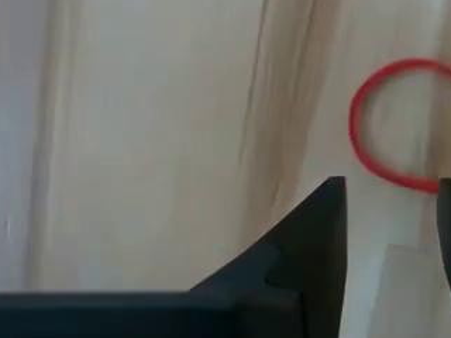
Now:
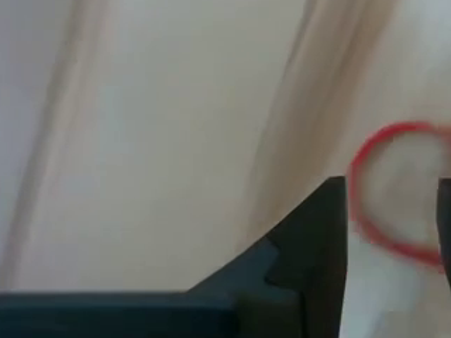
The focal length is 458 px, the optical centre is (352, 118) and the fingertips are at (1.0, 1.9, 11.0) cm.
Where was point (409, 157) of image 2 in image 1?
[400, 93]
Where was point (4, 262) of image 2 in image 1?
[28, 259]
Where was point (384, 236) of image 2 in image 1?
[385, 171]
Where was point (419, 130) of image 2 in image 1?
[407, 68]
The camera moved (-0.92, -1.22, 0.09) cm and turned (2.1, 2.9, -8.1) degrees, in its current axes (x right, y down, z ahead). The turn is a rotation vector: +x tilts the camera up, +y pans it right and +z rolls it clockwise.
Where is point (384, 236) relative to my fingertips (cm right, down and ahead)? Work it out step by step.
Match in image 1: (385, 171)
Lens distortion: small
Corrected for the turn = (385, 171) rotated by (-2.1, -2.9, 8.1) degrees = (353, 190)
Disparity in y = 190 - 236 = -46 px
Pixels from centre = 190 - 118 = 72 px
Depth = (focal length * move down - pixels from centre * move ahead) / disparity = (458 * (-1.22) - 72 * 0.09) / (-46) = (-558.76 - 6.48) / (-46) = -565.24 / (-46) = 12.3 cm
Right of the camera = (x - centre x) * depth / focal length = (384 - 352) * 12.3 / 458 = 0.9 cm
Down from the camera = (y - centre y) * depth / focal length = (236 - 118) * 12.3 / 458 = 3.2 cm
Offset = (right, down, depth) - fingertips = (0.9, 3.2, 12.3) - (1.0, 1.9, 11.0) = (-0.1, 1.3, 1.3) cm
Is that point where the fingertips would close? maybe
